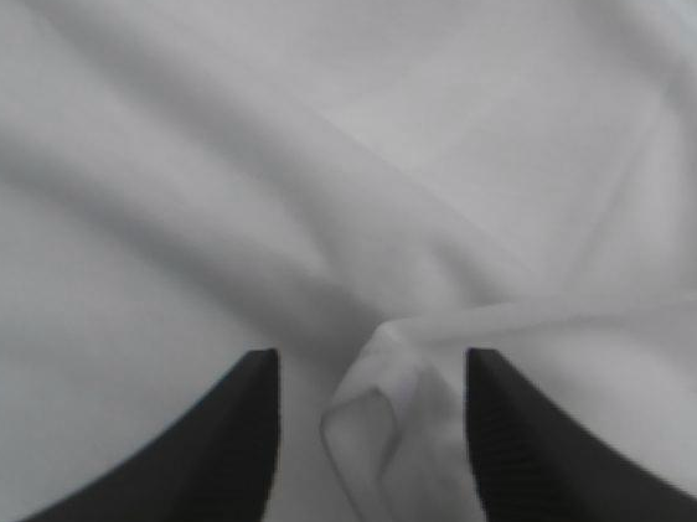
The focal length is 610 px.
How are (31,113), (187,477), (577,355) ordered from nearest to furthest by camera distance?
(187,477) < (577,355) < (31,113)

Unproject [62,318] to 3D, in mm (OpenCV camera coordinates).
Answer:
(-88, 17, 194)

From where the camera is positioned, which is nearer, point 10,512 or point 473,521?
point 473,521

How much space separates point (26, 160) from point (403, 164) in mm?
120

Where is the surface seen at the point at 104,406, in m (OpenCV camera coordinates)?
(-0.074, 0.044, 0.192)

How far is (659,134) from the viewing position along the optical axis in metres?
0.150

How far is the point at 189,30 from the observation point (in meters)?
0.180

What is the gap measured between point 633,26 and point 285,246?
0.345ft

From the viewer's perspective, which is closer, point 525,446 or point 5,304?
point 525,446

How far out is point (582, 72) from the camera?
0.155 meters

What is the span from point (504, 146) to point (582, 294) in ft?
0.141

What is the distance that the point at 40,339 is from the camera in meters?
0.196

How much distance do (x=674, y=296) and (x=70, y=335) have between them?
17.2 centimetres

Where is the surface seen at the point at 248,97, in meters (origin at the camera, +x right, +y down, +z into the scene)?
(-0.028, -0.045, 0.169)

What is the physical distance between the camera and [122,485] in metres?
0.076

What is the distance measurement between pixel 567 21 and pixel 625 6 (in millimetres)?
14

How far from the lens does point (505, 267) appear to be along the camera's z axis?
0.153 meters

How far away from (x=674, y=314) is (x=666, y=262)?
13 millimetres

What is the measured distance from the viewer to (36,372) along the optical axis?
0.648ft

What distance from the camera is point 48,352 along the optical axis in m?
0.196

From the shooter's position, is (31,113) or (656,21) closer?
(656,21)

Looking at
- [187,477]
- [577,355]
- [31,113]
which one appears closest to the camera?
[187,477]

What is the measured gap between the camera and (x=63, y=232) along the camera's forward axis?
192 millimetres
